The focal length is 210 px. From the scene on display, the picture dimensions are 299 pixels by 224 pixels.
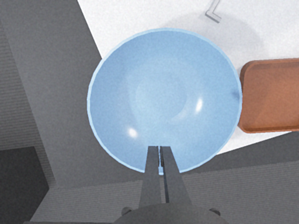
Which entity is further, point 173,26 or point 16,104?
point 16,104

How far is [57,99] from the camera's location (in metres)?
0.307

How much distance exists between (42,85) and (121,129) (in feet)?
0.417

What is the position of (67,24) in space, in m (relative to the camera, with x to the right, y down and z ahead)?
(-0.105, -0.112, 0.273)

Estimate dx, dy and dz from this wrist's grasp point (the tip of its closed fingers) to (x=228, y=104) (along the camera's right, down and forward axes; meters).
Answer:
(0.092, -0.039, 0.095)

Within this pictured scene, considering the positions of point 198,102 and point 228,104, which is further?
point 198,102

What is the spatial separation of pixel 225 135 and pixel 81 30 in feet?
0.748

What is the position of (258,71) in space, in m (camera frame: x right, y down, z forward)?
(0.150, -0.056, 0.294)

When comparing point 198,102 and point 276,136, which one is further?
point 276,136

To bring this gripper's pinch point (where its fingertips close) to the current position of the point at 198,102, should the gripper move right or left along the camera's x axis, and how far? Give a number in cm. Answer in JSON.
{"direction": "right", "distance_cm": 6.2}

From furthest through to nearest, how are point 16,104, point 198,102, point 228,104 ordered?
1. point 16,104
2. point 198,102
3. point 228,104

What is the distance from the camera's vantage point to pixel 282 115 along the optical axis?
1.041ft

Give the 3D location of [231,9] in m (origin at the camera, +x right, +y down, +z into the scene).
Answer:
(0.104, -0.130, 0.269)

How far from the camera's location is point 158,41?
25.0 centimetres

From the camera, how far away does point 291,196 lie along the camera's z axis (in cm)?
147.5

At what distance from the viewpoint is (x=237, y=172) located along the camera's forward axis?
139.8 cm

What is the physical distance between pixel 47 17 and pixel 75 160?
0.211 m

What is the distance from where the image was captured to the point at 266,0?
0.875 feet

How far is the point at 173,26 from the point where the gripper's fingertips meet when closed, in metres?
0.174

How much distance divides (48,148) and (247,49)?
0.326m

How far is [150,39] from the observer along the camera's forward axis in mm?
245

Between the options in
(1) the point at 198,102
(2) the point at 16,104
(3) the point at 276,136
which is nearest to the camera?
(1) the point at 198,102

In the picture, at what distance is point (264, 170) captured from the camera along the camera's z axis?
1397 mm

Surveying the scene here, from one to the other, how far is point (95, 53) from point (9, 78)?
1.116 m

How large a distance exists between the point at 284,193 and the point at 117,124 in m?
1.612

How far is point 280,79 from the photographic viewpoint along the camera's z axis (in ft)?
0.979
